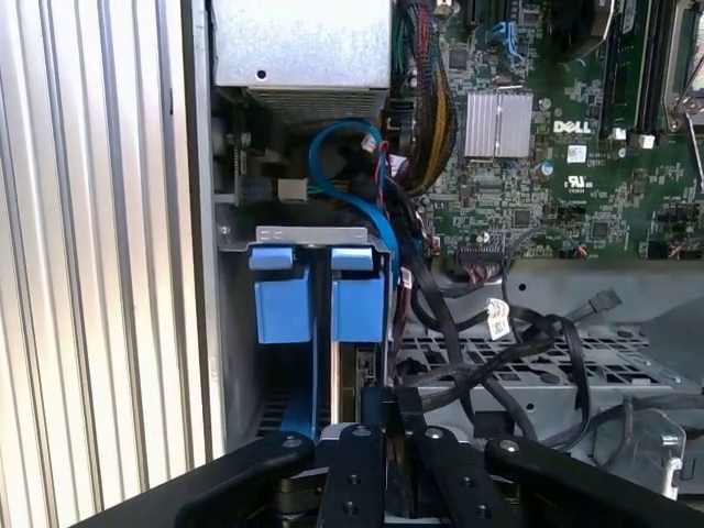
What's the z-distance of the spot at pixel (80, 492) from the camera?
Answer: 36.7 centimeters
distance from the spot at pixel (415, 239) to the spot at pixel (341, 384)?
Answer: 8.4 centimeters
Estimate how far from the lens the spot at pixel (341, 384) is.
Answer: 19.0 centimeters
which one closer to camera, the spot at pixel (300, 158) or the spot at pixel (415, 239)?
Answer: The spot at pixel (415, 239)
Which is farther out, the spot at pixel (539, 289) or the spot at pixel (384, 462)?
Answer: The spot at pixel (539, 289)
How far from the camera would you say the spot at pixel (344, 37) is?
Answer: 15.1 centimeters
